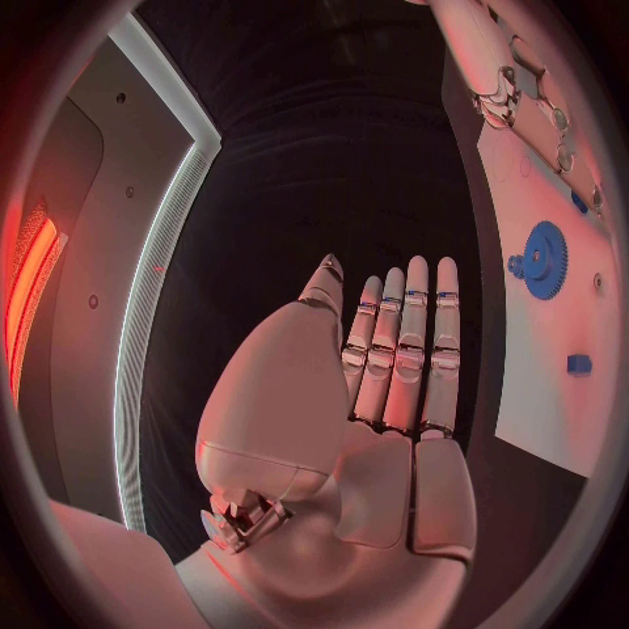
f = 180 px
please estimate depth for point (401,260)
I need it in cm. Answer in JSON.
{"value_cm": 53.3}
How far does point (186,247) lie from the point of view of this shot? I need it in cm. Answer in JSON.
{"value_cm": 100.9}
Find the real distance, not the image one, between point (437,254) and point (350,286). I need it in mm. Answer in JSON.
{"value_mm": 305}
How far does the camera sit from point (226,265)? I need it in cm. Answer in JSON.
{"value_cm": 80.8}
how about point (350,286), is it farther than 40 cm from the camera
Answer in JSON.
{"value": true}
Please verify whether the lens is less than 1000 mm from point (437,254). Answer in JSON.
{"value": true}
